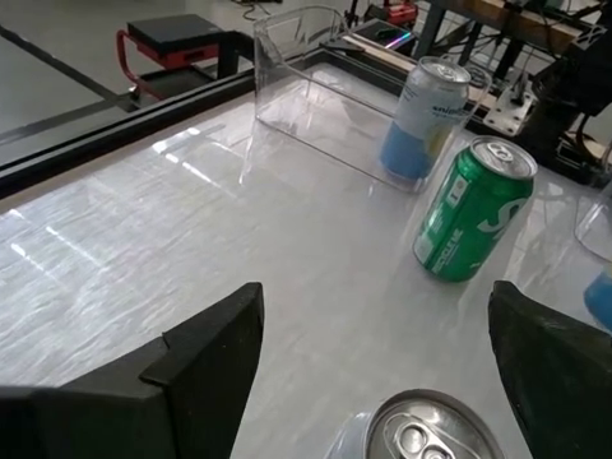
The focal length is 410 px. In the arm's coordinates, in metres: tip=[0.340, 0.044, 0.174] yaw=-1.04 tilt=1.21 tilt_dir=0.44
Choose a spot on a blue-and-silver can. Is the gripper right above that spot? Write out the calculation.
Blue-and-silver can: pixel (425, 117)
Going straight down, the gripper lands: below the image
Gap right in the image ≈ 0.095 m
Gap up in the image ≈ 0.324 m
Image right, in the arm's axes = (cos(yaw), sin(yaw)) = (cos(-1.04), sin(-1.04)) = (0.506, -0.862)
Image up, in the arm's axes = (-sin(yaw), cos(yaw)) = (0.862, 0.506)
Move = gap right × image right + gap up × image up = 0.095 × (0.506, -0.862) + 0.324 × (0.862, 0.506) = (0.327, 0.082) m
New position = tip + move = (0.340, 0.044) + (0.327, 0.082) = (0.667, 0.126) m
Length of the move = √(0.327² + 0.082²) = 0.337 m
Lined up (within 0.02 m)? 0.337 ≥ 0.02, so no
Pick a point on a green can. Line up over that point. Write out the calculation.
Green can: pixel (474, 209)
Going straight down, the gripper lands: below the image
Gap right in the image ≈ 0.117 m
Gap up in the image ≈ 0.186 m
Image right, in the arm's axes = (cos(yaw), sin(yaw)) = (cos(-1.04), sin(-1.04)) = (0.506, -0.862)
Image up, in the arm's axes = (-sin(yaw), cos(yaw)) = (0.862, 0.506)
Move = gap right × image right + gap up × image up = 0.117 × (0.506, -0.862) + 0.186 × (0.862, 0.506) = (0.220, -0.007) m
New position = tip + move = (0.340, 0.044) + (0.220, -0.007) = (0.560, 0.037) m
Length of the move = √(0.220² + (-0.007)²) = 0.220 m
Lined up already (within 0.02 m)? 0.220 ≥ 0.02, so no
